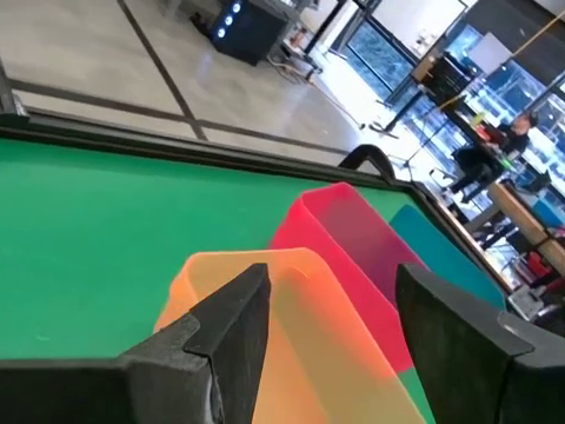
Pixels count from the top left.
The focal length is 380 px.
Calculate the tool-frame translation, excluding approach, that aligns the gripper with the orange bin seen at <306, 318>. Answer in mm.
left by 3 mm, down by 138 mm

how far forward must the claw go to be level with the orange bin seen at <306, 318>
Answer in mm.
181 mm

